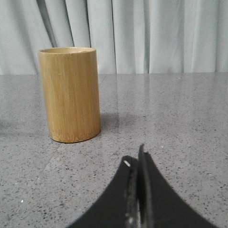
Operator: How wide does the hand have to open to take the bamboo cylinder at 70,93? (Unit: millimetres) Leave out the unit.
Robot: 78
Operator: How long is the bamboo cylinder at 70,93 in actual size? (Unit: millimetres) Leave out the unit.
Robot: 150
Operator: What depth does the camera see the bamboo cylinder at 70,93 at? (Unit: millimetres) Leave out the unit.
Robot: 321
